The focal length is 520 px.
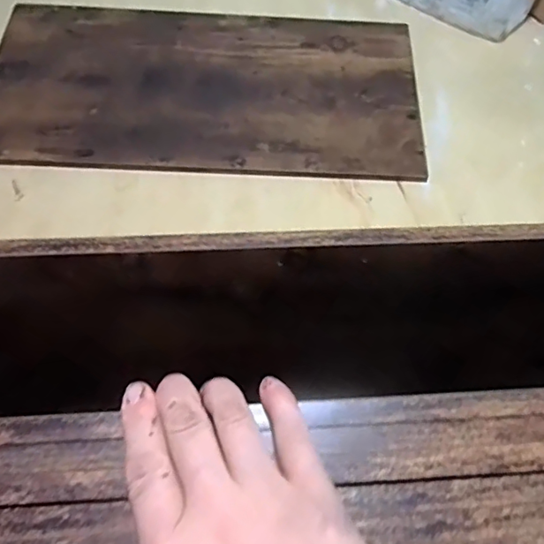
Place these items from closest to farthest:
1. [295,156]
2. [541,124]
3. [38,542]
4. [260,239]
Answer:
[38,542]
[260,239]
[295,156]
[541,124]

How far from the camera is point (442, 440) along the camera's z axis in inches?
9.47

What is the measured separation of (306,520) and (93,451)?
0.336 feet

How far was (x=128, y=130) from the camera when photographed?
0.703 metres

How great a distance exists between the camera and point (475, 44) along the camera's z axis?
2.612 ft

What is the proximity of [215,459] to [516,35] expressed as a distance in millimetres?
850

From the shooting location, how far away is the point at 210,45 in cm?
77.9

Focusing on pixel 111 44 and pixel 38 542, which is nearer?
pixel 38 542

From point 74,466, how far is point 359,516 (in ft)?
0.420

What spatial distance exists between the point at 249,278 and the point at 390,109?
49.6 cm

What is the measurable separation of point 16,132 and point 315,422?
62.8 cm

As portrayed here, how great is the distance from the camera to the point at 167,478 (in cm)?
21.1

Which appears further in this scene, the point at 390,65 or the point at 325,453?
the point at 390,65

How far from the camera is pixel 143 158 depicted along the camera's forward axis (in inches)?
26.82

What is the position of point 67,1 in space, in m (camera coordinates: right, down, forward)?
(-0.316, -0.419, 0.814)

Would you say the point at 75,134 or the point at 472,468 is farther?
the point at 75,134

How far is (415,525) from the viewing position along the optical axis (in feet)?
0.734

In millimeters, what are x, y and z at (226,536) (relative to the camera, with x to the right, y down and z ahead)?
(-16, 96, 189)

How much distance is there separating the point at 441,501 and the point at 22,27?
84.6 centimetres

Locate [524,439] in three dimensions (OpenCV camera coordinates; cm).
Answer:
(12.0, 7.9, 24.2)

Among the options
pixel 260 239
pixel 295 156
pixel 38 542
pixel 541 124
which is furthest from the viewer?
pixel 541 124

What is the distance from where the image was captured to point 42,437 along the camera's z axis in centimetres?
23.8

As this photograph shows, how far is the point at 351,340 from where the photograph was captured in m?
0.349
